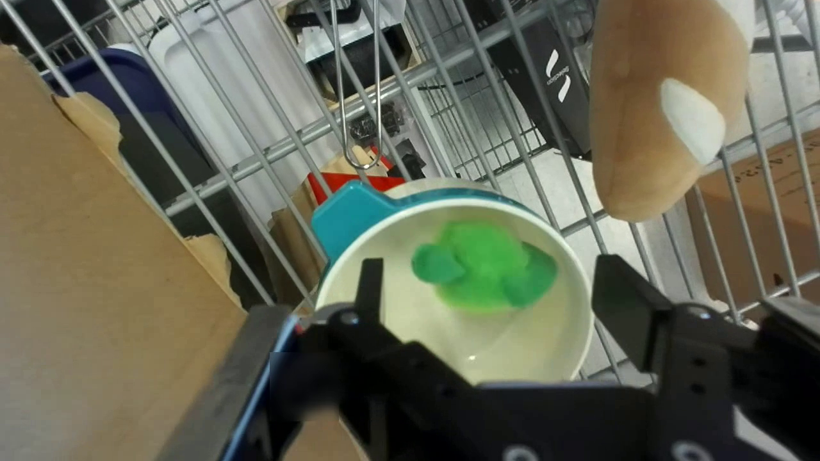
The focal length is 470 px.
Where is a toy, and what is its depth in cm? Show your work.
Position in the image: (484, 259)
Endpoints: (435, 239), (534, 302)
Size in pixels = sqrt((534 - 435)**2 + (302 - 239)**2) = 117 px
Real size ~ 5.4 cm
Depth = focal length * real size / size in pixels = 470 * 5.4 / 117 = 21.7 cm
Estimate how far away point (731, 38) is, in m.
0.18
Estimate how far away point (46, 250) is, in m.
0.20
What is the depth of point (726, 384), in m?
0.09
